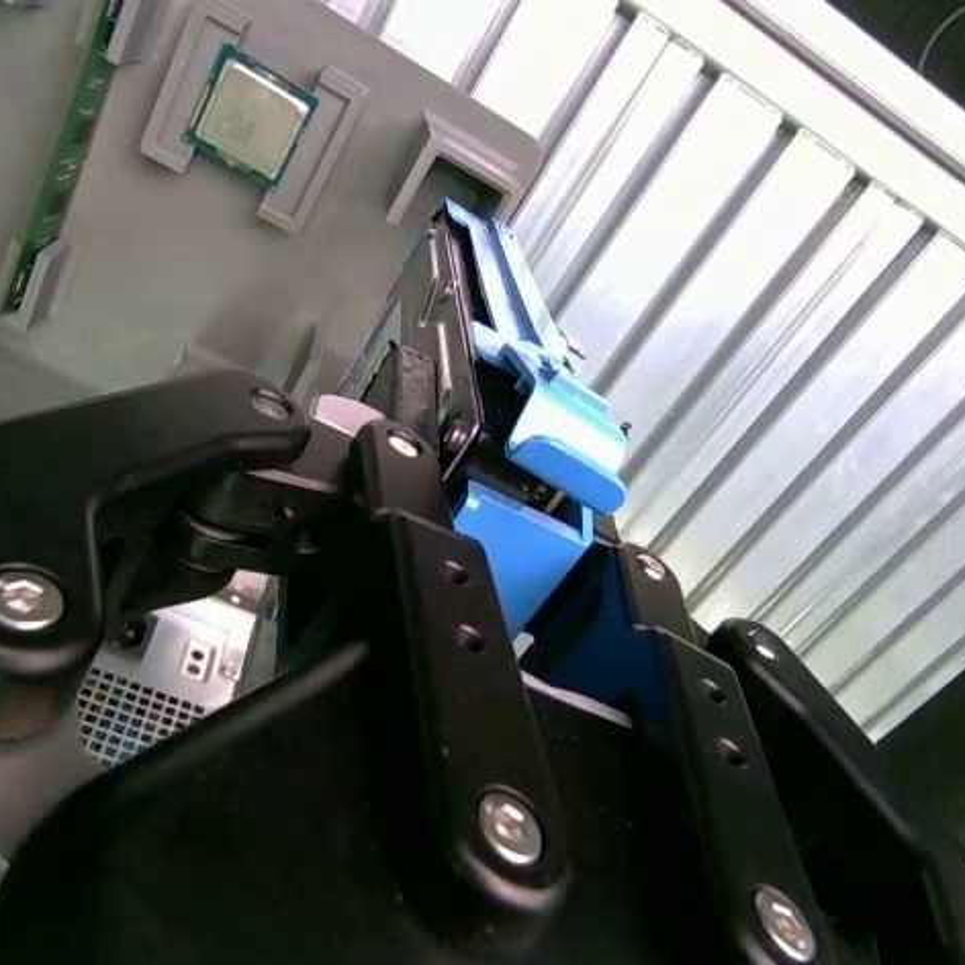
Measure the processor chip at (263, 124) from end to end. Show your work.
Actual size ≈ 3.6 cm
Endpoints: (205, 92), (296, 143)
Size in the image = √((296 - 205)² + (143 - 92)²) = 104 px
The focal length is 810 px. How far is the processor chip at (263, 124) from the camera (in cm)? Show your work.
Distance from the camera = focal length · actual size / size in the image = 810 · 3.6 / 104 = 28.0 cm
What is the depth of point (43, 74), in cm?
29.2
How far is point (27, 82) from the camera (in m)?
0.294
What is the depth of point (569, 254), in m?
0.340
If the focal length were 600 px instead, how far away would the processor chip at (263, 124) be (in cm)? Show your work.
Distance from the camera = focal length · actual size / size in the image = 600 · 3.6 / 104 = 20.8 cm
